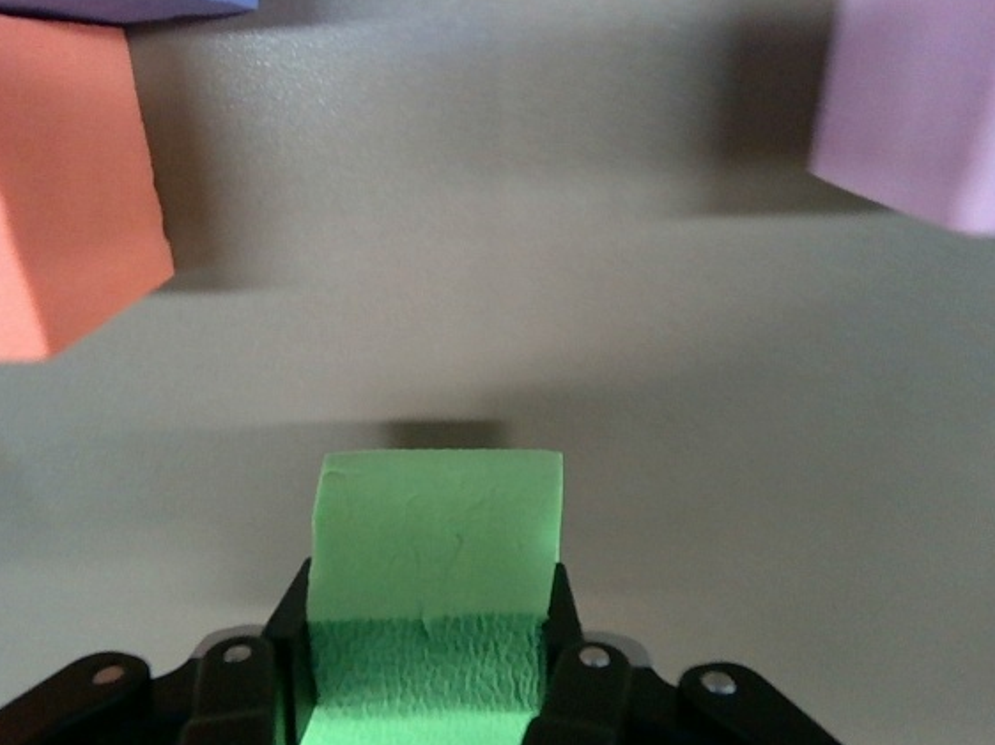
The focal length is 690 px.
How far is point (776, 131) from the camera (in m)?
0.169
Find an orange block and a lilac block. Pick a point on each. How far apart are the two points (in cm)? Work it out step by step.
Orange block: at (32, 209), depth: about 13.1 cm
Lilac block: at (928, 108), depth: about 12.8 cm
Difference across the image: about 17.2 cm
Depth difference = 13.1 - 12.8 = 0.3 cm
Distance = sqrt(difference across the image^2 + depth difference^2) = sqrt(17.2^2 + 0.3^2) = 17.2 cm
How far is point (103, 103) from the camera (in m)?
0.155
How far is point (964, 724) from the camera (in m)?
0.253
